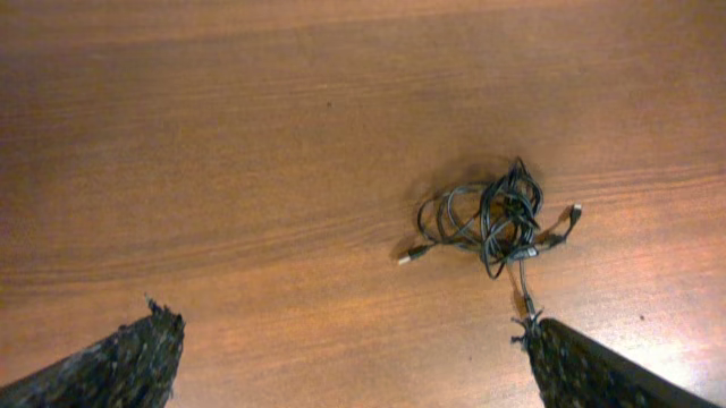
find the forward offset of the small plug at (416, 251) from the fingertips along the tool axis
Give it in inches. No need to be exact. 10 in
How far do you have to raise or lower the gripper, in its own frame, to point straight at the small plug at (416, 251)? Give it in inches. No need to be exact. 6 in down
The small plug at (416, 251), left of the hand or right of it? right
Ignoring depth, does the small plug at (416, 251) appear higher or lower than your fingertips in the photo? higher
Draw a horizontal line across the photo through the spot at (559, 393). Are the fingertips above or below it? above
